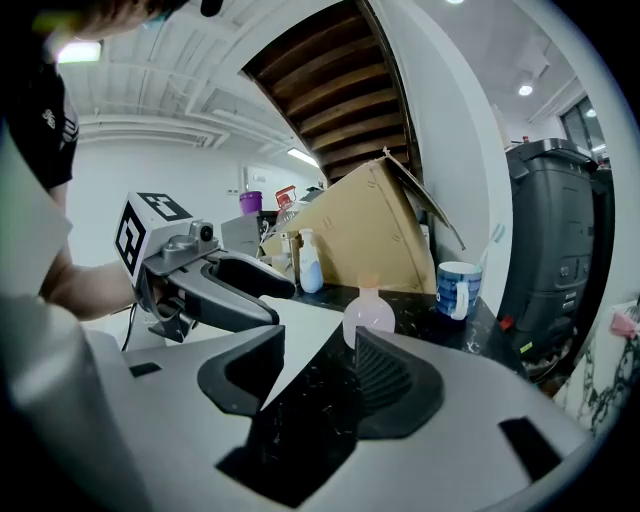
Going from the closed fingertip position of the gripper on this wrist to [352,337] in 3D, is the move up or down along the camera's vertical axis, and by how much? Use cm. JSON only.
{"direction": "down", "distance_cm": 6.8}

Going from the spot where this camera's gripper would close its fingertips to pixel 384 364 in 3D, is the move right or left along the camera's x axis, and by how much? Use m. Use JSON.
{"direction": "right", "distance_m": 0.039}

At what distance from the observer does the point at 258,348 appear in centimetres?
6.3

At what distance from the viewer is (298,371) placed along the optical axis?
0.571ft

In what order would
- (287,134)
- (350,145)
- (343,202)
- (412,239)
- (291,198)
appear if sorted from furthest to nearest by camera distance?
1. (287,134)
2. (350,145)
3. (291,198)
4. (343,202)
5. (412,239)

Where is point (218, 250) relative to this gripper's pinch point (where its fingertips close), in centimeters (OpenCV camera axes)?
(-12.7, -5.7, 6.9)

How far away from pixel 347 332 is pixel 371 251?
0.666 ft

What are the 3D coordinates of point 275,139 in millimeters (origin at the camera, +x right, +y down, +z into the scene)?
(-771, -1940, 2161)

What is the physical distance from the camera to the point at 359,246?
1.182 feet

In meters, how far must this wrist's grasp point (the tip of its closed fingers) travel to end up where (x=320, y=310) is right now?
0.242

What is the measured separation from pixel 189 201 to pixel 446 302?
8.769ft

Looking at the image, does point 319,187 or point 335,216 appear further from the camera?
point 319,187

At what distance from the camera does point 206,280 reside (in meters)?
0.109

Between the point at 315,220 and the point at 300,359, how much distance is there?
1.057 feet

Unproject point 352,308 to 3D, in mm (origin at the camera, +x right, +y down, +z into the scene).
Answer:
(47, 82, 214)

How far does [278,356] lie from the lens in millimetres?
81

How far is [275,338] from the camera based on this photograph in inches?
3.06

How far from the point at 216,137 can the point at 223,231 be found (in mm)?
1849

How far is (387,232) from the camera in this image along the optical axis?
0.309 meters

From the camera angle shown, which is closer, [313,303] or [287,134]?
[313,303]

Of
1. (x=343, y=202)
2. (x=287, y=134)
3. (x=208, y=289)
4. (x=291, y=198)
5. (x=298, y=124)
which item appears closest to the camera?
(x=208, y=289)

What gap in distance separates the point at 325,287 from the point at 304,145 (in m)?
2.015

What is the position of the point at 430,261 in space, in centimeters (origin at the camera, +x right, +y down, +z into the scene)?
(28.4, 2.1, 34.2)

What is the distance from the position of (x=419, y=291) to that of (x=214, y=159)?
295.1 centimetres

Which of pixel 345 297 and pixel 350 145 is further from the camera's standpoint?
pixel 350 145

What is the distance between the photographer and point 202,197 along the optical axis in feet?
6.016

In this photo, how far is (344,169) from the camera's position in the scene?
2.086 metres
